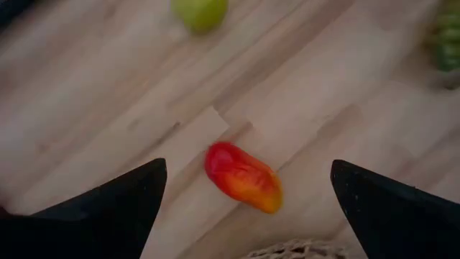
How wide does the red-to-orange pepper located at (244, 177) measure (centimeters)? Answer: Close to 5.8 cm.
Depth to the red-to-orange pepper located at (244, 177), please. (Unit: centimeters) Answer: Somewhere near 28.6 cm.
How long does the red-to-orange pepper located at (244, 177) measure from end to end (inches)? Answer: Roughly 4.6 in at its longest.
